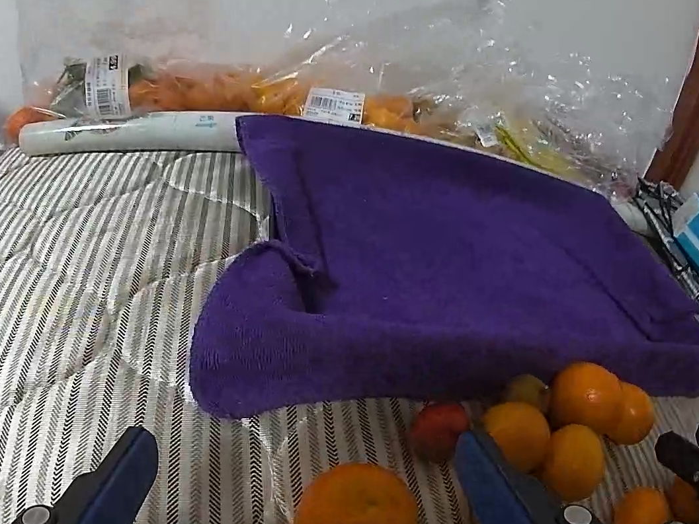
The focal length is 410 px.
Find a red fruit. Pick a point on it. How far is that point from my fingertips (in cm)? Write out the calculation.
Where the fingertips would meet: pixel (307, 426), depth ≈ 13.1 cm
Red fruit: pixel (440, 429), depth ≈ 15.0 cm
Forward = object depth - fingertip depth = 15.0 - 13.1 = 1.9 cm
Right of the fingertips ≈ 5.2 cm
Down from the fingertips ≈ 0.8 cm
Total distance = sqrt(forward^2 + right^2 + down^2) = sqrt(1.9^2 + 5.2^2 + 0.8^2) = 5.6 cm
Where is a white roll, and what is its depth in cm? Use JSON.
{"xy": [129, 133], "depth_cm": 28.0}
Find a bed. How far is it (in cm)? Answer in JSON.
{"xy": [51, 325], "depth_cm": 17.6}
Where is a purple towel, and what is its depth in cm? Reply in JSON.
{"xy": [448, 271], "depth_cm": 23.9}
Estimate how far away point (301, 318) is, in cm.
15.0
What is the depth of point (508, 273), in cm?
24.9
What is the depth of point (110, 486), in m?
0.082
